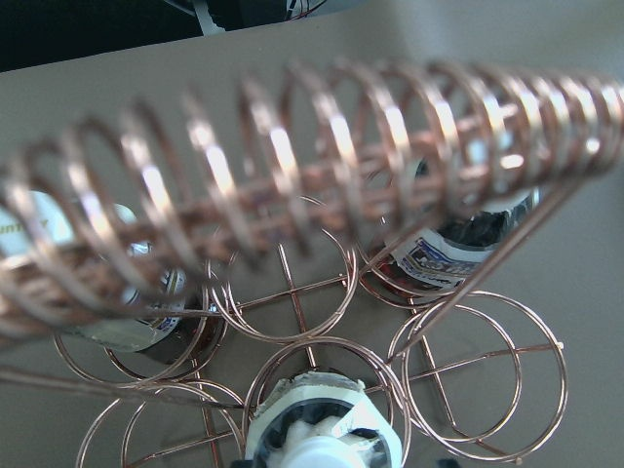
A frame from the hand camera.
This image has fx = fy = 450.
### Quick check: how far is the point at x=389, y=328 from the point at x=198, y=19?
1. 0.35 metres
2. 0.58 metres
1

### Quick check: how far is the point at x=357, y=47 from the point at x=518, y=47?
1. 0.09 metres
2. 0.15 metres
2

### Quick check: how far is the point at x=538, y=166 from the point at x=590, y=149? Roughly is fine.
0.01 metres.

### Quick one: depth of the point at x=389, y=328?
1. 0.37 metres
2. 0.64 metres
1

